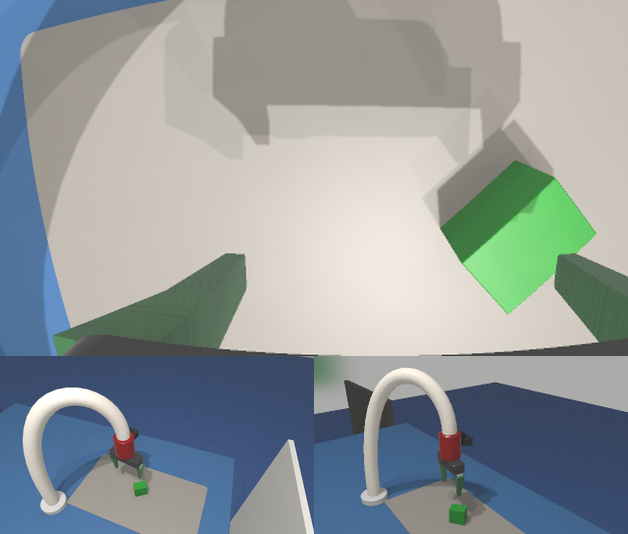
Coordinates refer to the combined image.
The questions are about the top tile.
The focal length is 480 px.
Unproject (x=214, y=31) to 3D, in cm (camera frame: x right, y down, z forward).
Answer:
(-4.8, -7.0, 22.1)

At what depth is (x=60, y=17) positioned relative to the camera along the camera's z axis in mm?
228

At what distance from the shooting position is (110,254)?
0.808 ft

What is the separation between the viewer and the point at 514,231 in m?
0.18

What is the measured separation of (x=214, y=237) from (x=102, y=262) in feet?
0.23

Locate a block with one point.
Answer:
(517, 233)

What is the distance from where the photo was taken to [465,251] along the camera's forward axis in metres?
0.19

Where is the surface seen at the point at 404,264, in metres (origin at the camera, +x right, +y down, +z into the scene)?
(0.044, 0.043, 0.234)

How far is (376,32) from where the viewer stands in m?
0.21

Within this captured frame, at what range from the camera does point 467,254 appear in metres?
0.18

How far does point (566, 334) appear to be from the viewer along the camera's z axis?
234 millimetres

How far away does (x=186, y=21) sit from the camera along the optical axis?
221 mm
